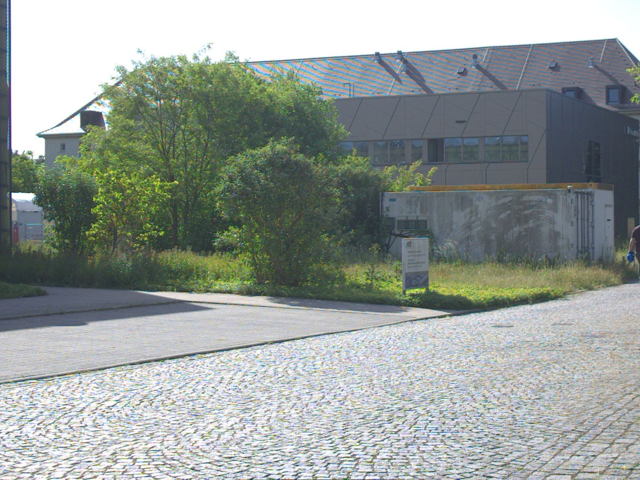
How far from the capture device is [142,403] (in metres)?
11.4

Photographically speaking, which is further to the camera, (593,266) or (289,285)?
(593,266)

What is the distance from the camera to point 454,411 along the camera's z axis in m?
10.8

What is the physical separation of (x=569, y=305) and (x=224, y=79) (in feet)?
61.3

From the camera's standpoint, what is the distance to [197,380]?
13.2 meters

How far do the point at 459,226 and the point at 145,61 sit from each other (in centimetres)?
1152

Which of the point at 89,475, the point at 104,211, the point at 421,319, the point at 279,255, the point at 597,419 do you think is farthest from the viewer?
the point at 104,211

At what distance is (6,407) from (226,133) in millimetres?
32705

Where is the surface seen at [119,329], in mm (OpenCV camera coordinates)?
(-2822, 1239, 19256)

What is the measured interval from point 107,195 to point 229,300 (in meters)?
9.46

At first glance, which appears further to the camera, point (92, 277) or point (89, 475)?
point (92, 277)

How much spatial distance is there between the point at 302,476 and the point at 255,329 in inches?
459

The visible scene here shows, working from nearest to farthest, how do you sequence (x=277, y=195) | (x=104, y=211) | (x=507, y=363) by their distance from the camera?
(x=507, y=363), (x=277, y=195), (x=104, y=211)

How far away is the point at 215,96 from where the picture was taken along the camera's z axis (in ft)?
140

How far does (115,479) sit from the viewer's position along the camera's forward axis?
7919 millimetres

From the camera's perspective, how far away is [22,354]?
15584 mm

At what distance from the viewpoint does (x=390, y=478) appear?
810 centimetres

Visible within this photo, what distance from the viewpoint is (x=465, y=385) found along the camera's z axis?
1283cm

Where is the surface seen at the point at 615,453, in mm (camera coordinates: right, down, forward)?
(1977, 1418, 9175)

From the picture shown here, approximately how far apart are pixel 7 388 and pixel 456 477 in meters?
5.74

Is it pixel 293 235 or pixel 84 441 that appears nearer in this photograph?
pixel 84 441

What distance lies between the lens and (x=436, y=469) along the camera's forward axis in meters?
8.40

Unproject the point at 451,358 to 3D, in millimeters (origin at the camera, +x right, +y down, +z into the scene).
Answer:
(1494, 1345, 15647)
